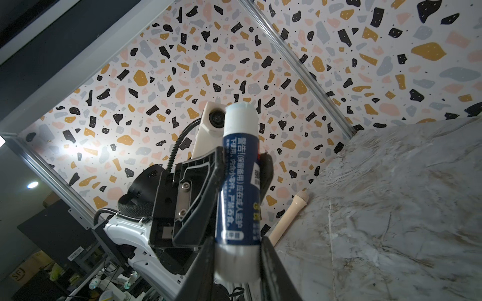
Could you estimate how far the blue-labelled white glue stick is from the camera (centimeters)?
8.4 centimeters

5 centimeters of clearance, enough for the blue label? True or false?
true

Width of the blue-labelled white glue stick please. (in centimeters)
2.2 centimeters

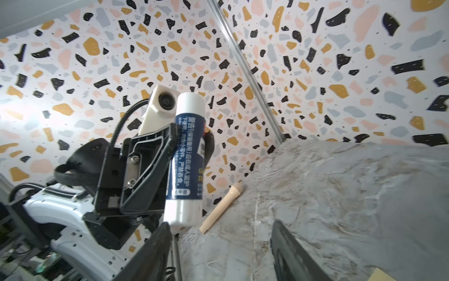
Could you estimate how far the blue label is from the camera (centimeters)?
10.2 centimeters

